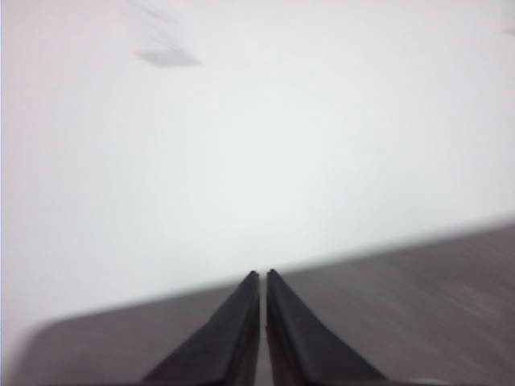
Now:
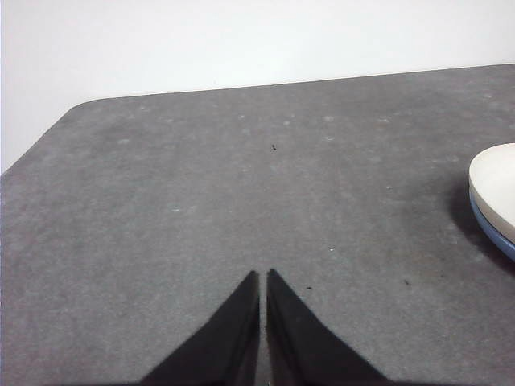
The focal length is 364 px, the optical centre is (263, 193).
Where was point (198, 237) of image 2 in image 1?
out of view
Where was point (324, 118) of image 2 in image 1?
hidden
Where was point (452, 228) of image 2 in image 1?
out of view
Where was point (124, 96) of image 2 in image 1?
[60, 316]
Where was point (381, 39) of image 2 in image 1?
[286, 241]
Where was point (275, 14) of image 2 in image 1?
[200, 235]
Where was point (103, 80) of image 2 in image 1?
[40, 305]
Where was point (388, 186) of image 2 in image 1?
out of view
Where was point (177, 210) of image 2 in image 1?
out of view
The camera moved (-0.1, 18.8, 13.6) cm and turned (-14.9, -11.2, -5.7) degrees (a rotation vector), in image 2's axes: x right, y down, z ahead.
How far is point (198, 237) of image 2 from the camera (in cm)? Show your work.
Match in image 1: out of view, so can't triangulate
Depth ≈ 33.2 cm
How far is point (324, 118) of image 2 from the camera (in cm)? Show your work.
Match in image 1: hidden, so can't triangulate
Depth ≈ 55.0 cm
